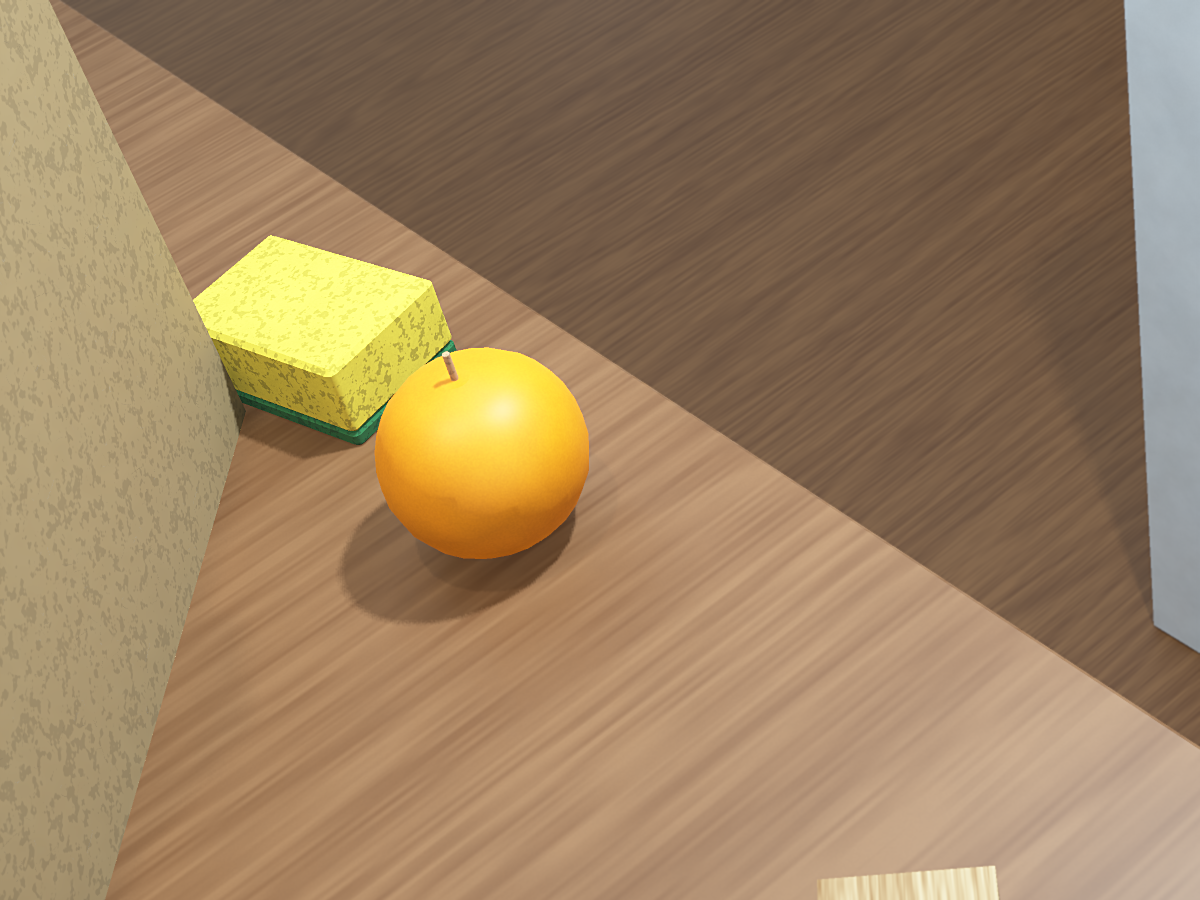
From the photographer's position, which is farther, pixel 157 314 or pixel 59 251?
pixel 157 314

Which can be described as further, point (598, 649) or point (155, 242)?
point (155, 242)

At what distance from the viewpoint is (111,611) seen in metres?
0.559

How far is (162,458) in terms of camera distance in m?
0.611

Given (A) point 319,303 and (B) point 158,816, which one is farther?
(A) point 319,303

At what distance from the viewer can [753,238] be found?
211.1 cm

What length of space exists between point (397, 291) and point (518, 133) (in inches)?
70.39

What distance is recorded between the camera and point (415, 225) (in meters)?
2.303

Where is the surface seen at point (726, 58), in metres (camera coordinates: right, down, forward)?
(0.171, -0.528, 2.431)

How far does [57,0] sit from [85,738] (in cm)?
62.0

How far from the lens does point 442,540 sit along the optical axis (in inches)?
22.45

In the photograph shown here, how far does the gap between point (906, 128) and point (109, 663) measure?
1795 millimetres

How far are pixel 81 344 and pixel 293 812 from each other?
0.526 feet

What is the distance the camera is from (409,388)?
57.4cm

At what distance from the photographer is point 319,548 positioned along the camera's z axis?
0.622 m

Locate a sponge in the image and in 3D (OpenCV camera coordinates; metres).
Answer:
[321, 334], at (-0.101, -0.042, 0.654)

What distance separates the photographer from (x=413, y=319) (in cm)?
66.1

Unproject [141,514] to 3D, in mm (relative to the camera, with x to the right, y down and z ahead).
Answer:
(-150, 21, 589)
